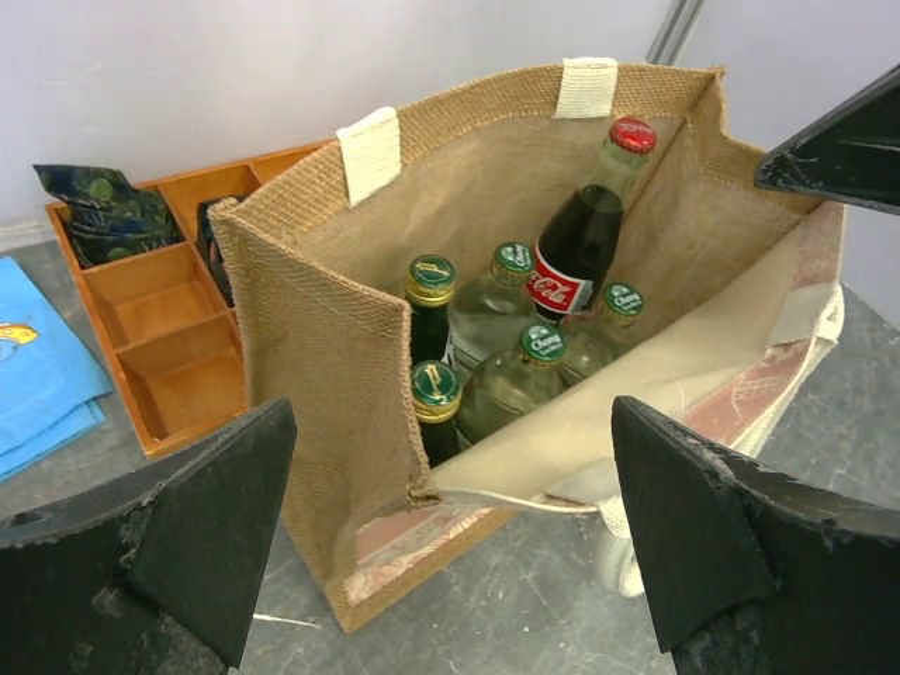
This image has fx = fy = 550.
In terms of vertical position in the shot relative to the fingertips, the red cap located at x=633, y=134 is further up.
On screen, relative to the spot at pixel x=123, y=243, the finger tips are lower.
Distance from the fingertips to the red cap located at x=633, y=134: 23.4 cm.
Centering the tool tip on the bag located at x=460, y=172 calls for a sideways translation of 0.5 cm right.
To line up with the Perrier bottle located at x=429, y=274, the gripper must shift left.
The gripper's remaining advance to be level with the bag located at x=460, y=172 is 20.3 cm.
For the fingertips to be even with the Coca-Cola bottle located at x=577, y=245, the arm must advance 19.7 cm.
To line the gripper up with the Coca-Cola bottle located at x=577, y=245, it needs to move 8.2 cm right.
